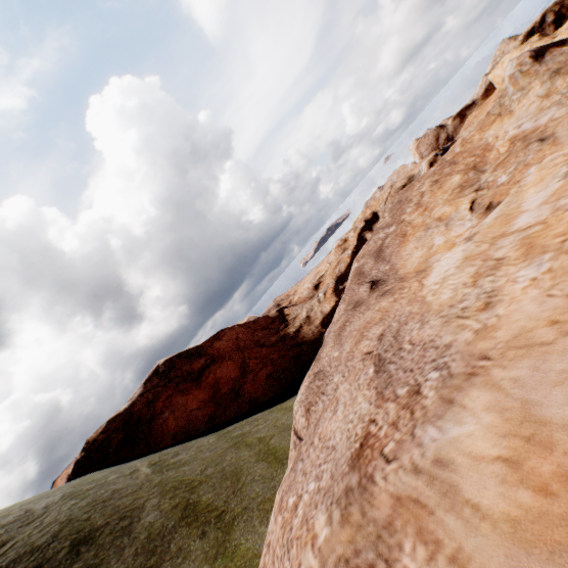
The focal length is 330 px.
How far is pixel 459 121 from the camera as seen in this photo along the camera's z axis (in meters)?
55.3

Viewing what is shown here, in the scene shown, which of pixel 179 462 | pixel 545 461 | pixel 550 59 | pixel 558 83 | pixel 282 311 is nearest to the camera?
pixel 545 461

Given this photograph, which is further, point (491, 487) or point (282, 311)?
point (282, 311)

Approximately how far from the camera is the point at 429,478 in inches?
183

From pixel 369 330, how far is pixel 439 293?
3255mm

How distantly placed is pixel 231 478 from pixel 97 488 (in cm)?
783

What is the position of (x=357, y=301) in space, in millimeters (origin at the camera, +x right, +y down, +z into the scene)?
(3904, 991, 17455)

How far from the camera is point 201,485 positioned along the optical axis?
1242 centimetres

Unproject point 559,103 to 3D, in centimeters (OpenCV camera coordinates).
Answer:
(1449, -944, 1763)

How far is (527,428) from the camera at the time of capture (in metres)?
4.31

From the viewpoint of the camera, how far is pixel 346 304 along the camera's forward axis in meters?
18.0

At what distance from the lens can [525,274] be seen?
7.09 metres

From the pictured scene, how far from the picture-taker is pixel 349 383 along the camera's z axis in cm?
982

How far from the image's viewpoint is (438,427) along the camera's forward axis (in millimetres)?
5328

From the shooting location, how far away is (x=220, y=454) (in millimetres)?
14823

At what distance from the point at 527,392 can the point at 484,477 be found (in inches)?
57.9

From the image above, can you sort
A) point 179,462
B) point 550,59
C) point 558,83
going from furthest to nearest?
point 550,59 > point 558,83 > point 179,462

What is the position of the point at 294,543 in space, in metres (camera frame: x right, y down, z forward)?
(0.19, 4.52, 5.50)

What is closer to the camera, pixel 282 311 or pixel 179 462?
pixel 179 462

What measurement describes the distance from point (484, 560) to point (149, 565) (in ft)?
33.9

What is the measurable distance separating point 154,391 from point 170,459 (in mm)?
8921

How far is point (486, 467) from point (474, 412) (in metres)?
1.01

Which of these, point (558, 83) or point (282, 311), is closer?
point (558, 83)
